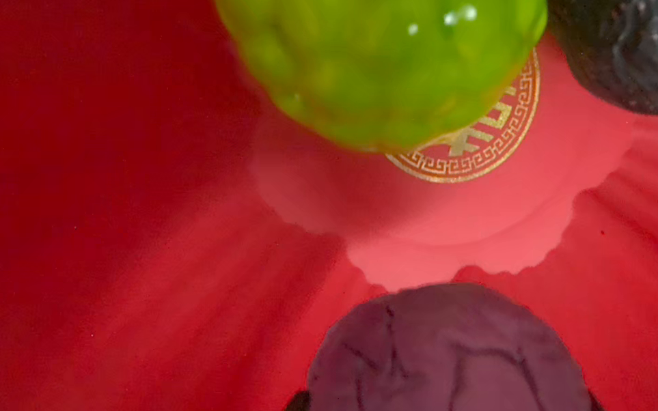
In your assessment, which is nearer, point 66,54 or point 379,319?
point 379,319

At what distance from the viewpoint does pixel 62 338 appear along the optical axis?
0.412 ft

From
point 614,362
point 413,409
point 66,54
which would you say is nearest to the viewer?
point 413,409

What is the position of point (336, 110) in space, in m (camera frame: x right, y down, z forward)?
(0.002, -0.017, 0.088)

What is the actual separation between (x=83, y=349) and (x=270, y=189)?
0.058 metres

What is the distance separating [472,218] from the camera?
15.5 cm

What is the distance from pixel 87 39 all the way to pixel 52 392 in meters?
0.075

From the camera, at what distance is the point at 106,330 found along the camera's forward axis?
131 millimetres

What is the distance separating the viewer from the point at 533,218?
154 mm

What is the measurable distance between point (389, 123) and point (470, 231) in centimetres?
8.1

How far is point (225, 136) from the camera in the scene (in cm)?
14.3

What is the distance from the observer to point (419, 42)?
75 mm

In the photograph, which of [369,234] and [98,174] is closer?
[98,174]

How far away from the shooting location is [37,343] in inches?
4.85

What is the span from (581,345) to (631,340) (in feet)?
0.056

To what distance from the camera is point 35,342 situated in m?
0.123

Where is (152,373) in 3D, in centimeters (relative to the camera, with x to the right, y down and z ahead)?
(-4.2, 3.9, 13.4)

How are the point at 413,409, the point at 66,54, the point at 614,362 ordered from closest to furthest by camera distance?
the point at 413,409 < the point at 66,54 < the point at 614,362

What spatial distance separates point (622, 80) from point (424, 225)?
0.077m

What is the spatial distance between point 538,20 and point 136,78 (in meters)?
0.099

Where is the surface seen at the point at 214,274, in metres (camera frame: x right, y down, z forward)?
(-0.031, 0.018, 0.145)

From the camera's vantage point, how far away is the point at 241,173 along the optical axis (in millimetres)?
148

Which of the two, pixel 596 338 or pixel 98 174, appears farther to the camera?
pixel 596 338
